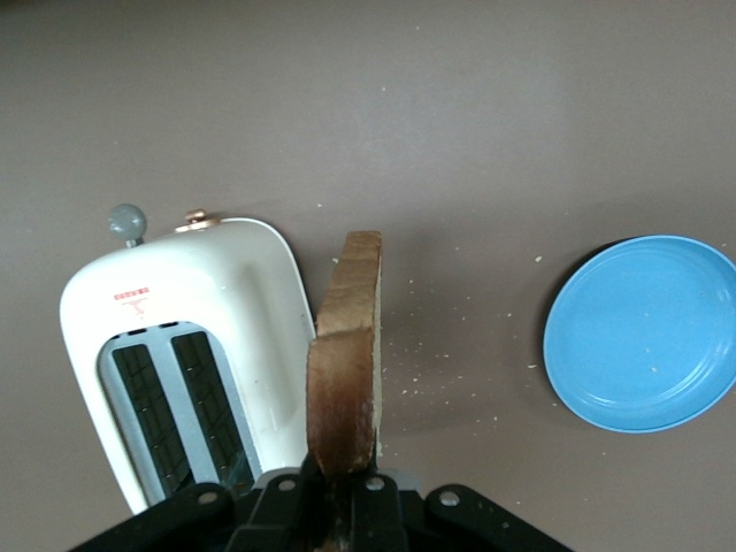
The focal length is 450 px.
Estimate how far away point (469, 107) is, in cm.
40.3
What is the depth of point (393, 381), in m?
0.463
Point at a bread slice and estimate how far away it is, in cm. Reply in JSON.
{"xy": [343, 365], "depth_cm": 12.7}
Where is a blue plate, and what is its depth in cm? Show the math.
Position in the image: (639, 334)
Edges: (639, 238), (639, 431)
Apparent size = 431 - 238 = 193 px
Actual size ≈ 19.5 cm
Distance from the camera = focal length * actual size / apparent size = 450 * 19.5 / 193 = 45.5 cm
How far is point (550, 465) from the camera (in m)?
0.480
